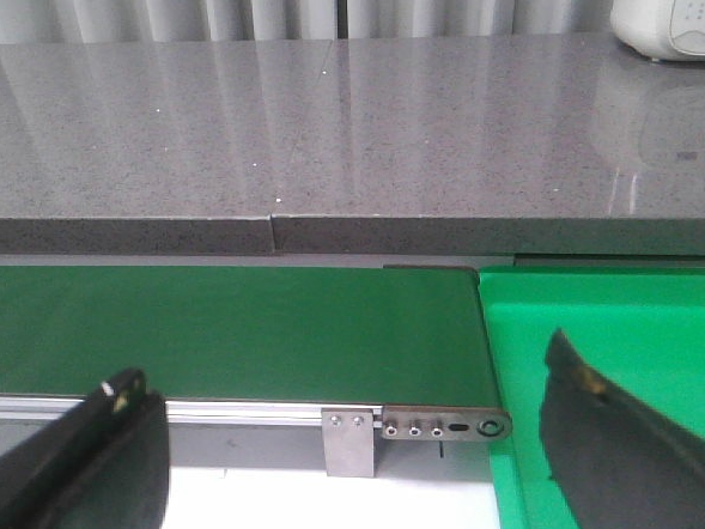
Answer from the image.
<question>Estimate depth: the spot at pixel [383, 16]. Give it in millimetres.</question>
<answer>1062 mm.</answer>
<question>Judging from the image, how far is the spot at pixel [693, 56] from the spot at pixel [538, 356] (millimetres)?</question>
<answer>574 mm.</answer>
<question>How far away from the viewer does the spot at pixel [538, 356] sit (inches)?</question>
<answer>20.2 in.</answer>
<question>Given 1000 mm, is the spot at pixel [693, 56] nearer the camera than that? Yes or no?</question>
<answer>Yes.</answer>
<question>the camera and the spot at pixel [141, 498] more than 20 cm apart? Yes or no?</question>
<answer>No.</answer>
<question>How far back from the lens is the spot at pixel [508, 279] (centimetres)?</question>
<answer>55.4 cm.</answer>
